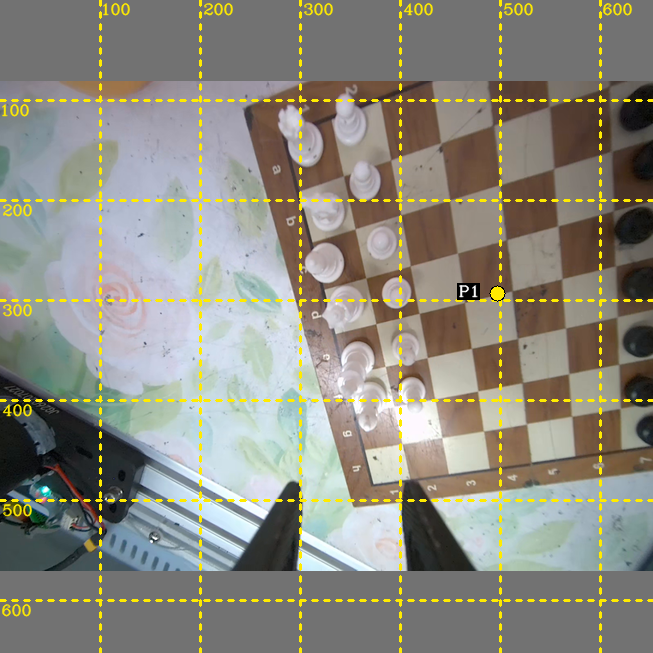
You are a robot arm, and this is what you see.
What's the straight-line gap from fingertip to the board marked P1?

approx. 4.9 inches

